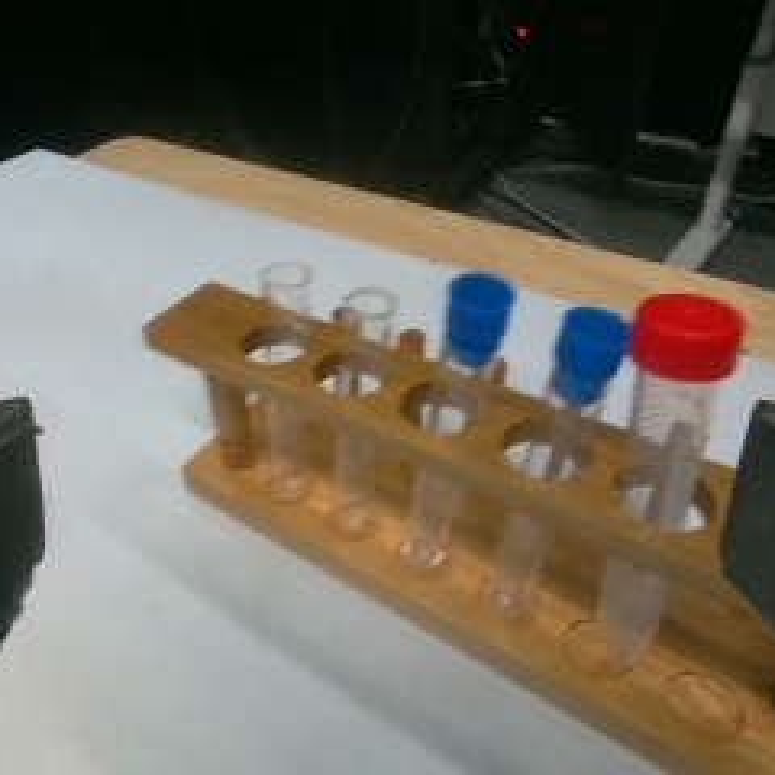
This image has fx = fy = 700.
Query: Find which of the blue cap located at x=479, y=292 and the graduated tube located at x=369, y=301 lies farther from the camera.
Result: My answer is the graduated tube.
